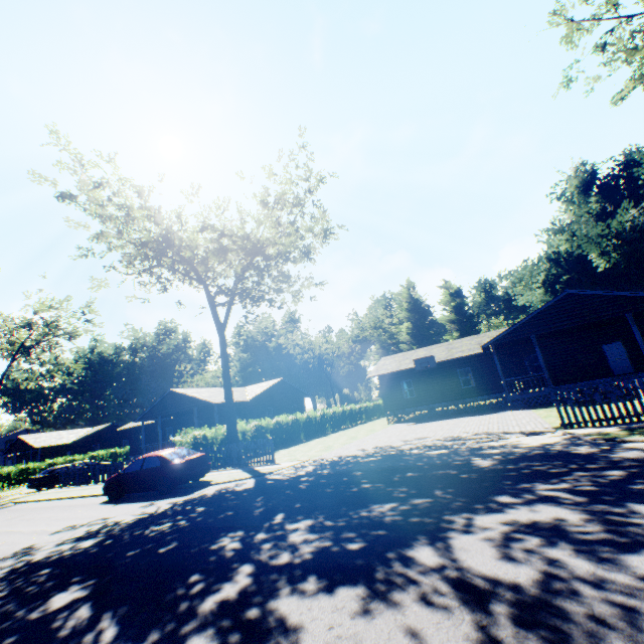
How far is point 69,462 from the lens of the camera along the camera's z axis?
4309 cm

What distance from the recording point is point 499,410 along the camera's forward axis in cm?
2350

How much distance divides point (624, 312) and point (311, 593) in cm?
2408

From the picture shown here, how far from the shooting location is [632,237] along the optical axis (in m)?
26.7

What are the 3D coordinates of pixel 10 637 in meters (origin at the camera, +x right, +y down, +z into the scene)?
(-3.94, 3.99, 4.07)

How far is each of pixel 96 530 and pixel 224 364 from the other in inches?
491

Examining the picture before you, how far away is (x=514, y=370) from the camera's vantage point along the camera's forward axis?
25.6 m

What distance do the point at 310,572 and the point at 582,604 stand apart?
3.00 m

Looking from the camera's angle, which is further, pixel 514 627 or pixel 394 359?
pixel 394 359

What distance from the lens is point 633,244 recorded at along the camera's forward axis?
96.4 feet

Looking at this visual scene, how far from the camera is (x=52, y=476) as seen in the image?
86.4 ft

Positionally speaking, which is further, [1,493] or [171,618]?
[1,493]

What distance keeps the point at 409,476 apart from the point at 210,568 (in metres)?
5.33

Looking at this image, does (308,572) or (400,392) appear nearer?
(308,572)

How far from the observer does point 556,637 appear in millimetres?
2549

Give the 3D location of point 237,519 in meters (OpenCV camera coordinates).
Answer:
(-1.93, 4.55, 7.41)

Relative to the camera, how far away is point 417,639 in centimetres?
279

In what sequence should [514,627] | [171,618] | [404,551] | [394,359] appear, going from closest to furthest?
1. [514,627]
2. [171,618]
3. [404,551]
4. [394,359]

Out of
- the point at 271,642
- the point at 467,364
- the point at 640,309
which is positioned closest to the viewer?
the point at 271,642

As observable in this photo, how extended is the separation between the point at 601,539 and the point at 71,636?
6.40 meters

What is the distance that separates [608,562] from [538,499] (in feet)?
7.05

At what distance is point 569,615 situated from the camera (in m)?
2.75

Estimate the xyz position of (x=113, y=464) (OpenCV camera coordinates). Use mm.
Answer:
(-14002, 9548, 21594)
